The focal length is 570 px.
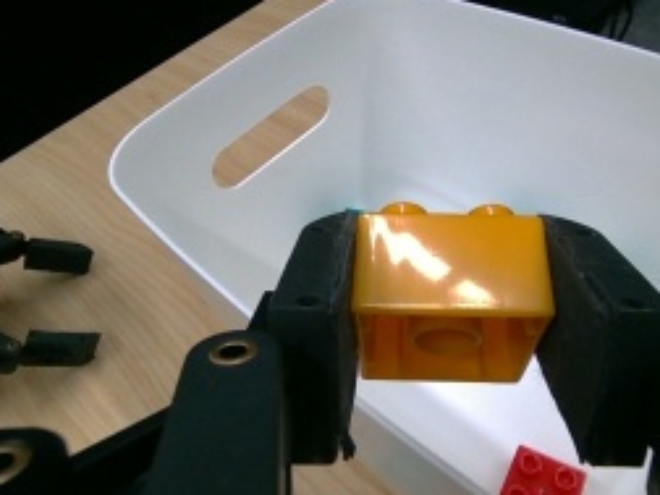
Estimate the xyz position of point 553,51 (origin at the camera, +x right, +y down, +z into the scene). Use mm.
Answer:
(102, -89, 247)

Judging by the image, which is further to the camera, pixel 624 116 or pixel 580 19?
pixel 580 19

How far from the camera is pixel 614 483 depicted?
0.816 feet

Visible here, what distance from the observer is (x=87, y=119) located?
57.4 centimetres

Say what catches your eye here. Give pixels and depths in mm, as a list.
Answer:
- red brick (540, 485): 240 mm
- orange brick (449, 297): 91 mm

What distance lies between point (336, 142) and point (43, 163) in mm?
322

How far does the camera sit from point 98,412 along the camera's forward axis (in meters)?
0.356

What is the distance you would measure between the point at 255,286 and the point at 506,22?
0.201m

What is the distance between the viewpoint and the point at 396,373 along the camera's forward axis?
0.338 ft

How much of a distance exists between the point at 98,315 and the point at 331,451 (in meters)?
0.360

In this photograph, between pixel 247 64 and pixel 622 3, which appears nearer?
pixel 247 64

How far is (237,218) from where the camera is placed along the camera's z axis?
0.324 metres

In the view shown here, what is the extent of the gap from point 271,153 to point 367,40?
0.175 metres

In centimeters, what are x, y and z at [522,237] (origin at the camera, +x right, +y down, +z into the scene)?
(3.4, -0.2, 9.6)

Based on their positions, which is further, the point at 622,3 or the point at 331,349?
the point at 622,3

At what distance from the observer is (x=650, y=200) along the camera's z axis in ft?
0.842

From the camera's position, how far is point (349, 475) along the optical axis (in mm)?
291

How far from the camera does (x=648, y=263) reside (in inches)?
11.10
